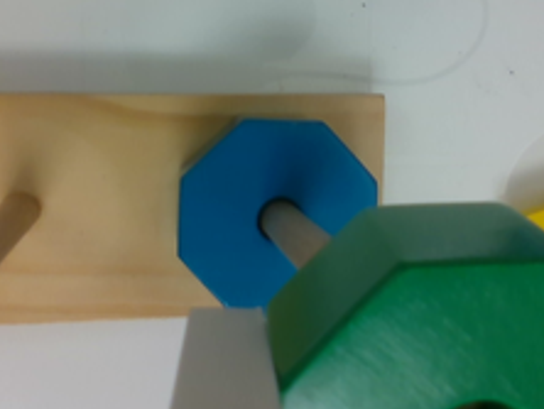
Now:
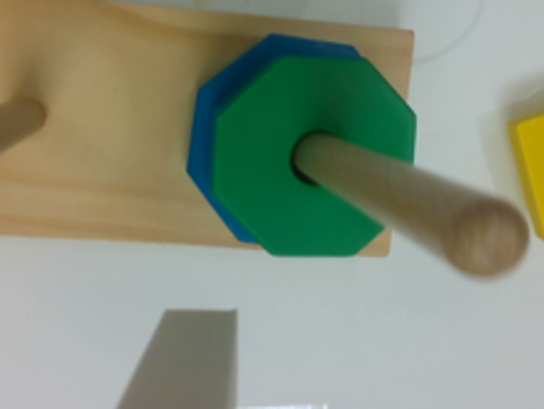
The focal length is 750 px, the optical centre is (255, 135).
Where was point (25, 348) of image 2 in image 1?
out of view
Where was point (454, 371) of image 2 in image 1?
out of view
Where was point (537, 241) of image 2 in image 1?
hidden
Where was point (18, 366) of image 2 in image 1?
out of view
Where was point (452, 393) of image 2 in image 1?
out of view
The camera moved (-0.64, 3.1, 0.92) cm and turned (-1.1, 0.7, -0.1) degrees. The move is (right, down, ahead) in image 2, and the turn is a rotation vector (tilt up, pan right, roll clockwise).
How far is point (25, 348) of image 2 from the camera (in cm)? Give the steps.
In image 1: out of view, so can't triangulate
Depth ~ 30.5 cm
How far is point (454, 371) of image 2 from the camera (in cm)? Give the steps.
In image 1: out of view, so can't triangulate
Depth ~ 32.8 cm
